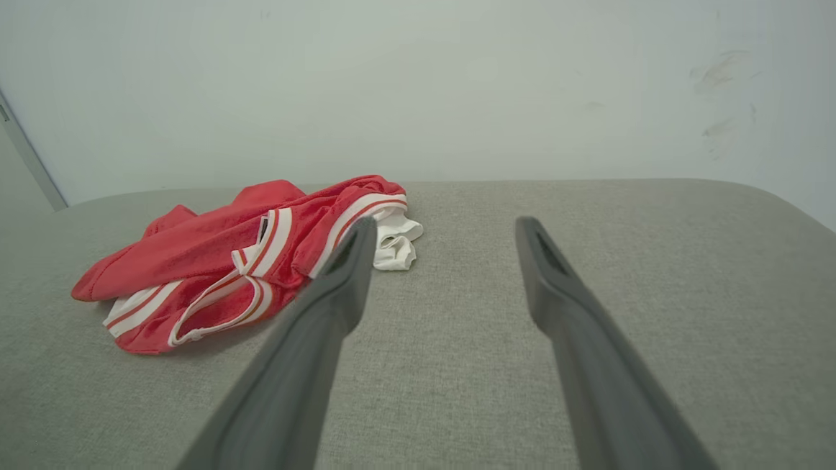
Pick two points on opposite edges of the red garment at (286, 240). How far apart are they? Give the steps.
Physical span ≈ 26.5 cm
Edge pixels: (109, 299), (405, 202)
Span in pixels = √((405 − 109)² + (299 − 202)²) = 311 px
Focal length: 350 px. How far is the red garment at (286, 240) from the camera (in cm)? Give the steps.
Distance = focal length × physical span / span in pixels = 350 × 26.5 / 311 = 29.8 cm
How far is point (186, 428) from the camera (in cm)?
20.7
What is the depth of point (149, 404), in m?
0.22
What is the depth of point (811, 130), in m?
0.55
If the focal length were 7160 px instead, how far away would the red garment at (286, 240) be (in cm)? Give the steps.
Distance = focal length × physical span / span in pixels = 7160 × 26.5 / 311 = 610.1 cm
